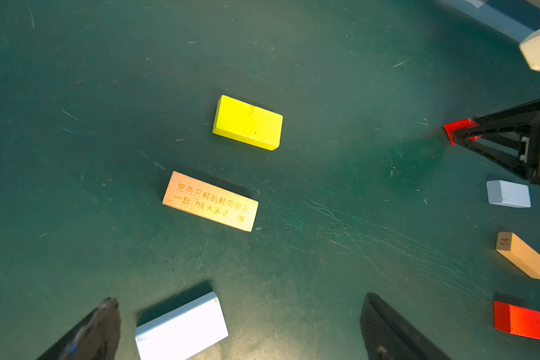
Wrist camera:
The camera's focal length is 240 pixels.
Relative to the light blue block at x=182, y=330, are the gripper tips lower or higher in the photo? higher
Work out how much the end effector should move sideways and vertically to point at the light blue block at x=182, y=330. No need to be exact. left by 4 centimetres and down by 9 centimetres
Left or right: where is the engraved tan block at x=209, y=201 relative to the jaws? left
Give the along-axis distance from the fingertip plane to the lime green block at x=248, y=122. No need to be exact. approx. 13 centimetres
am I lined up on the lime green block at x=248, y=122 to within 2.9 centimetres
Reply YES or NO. YES
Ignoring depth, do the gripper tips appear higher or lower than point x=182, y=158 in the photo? lower
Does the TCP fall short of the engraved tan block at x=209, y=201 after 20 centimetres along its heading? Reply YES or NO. NO
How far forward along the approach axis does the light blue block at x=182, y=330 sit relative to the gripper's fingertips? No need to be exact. approx. 3 centimetres
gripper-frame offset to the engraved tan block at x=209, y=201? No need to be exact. left by 3 centimetres, down by 3 centimetres and forward by 9 centimetres
